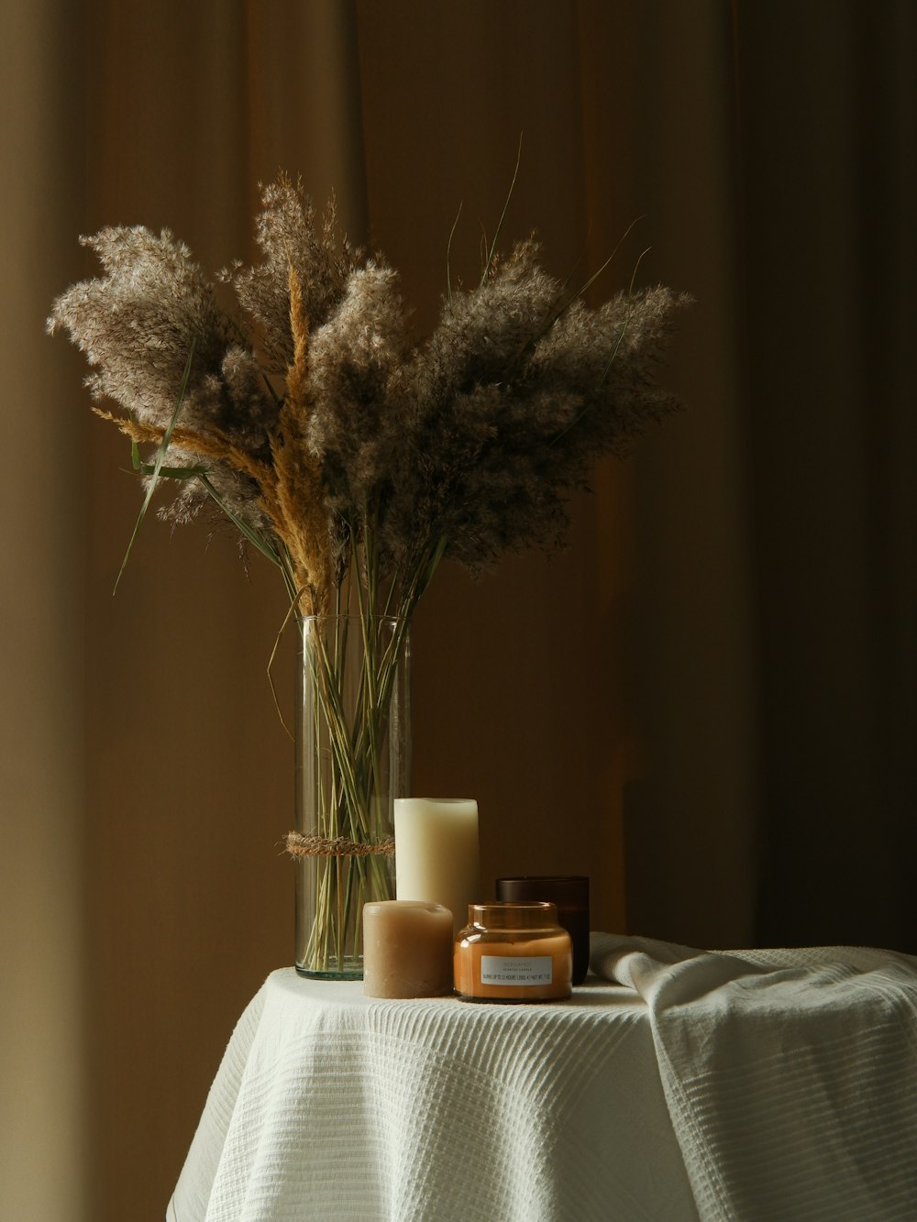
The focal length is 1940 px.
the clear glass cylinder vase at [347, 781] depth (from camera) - 164 centimeters
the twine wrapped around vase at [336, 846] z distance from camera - 163 centimeters
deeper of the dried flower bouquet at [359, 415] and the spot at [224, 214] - the spot at [224, 214]
